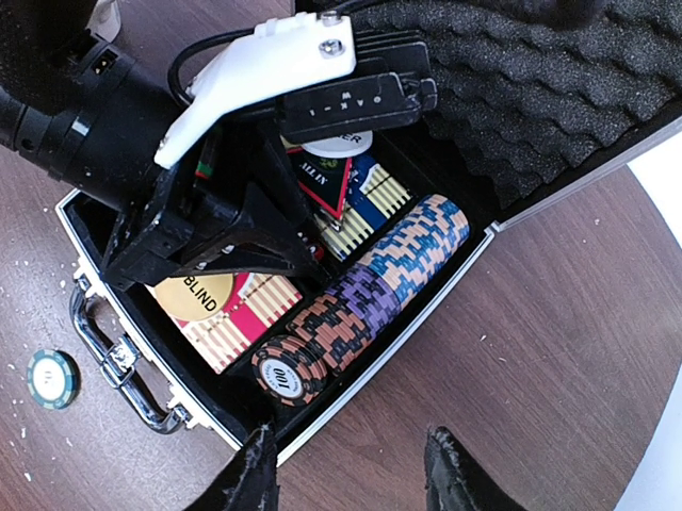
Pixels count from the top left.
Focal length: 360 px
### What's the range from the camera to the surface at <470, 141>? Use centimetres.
20.6cm

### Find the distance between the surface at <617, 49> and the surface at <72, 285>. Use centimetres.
31.6cm

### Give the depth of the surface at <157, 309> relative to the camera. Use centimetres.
18.0cm

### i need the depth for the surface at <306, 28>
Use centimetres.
10.1cm

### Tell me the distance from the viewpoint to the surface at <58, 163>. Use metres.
0.098m

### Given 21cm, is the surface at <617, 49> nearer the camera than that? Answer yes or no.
yes

